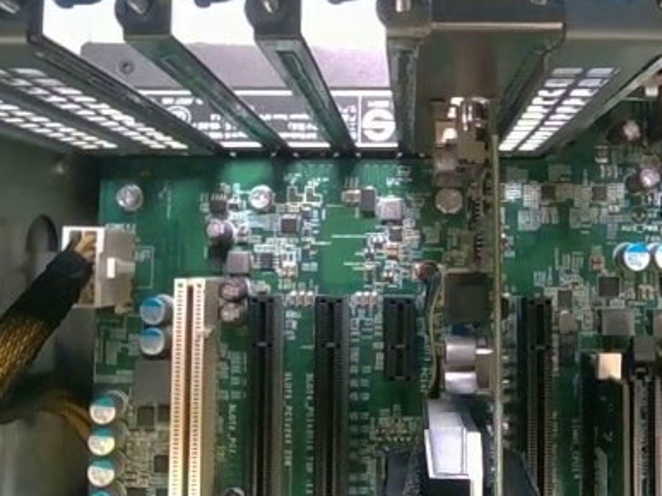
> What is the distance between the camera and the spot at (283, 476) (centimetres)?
20.9 cm
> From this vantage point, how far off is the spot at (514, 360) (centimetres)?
20.1 cm
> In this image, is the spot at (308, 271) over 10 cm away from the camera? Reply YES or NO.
YES
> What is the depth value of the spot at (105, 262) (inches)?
7.8 in
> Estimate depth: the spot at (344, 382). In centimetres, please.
20.6 cm
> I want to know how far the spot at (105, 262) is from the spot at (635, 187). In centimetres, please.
15.8 cm
